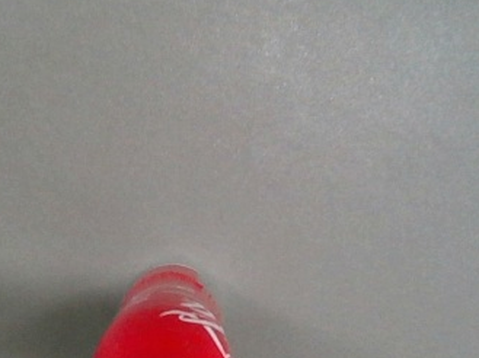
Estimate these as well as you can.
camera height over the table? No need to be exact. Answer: It's 298 millimeters up.
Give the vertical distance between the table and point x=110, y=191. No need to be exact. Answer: It's 0 millimeters up.
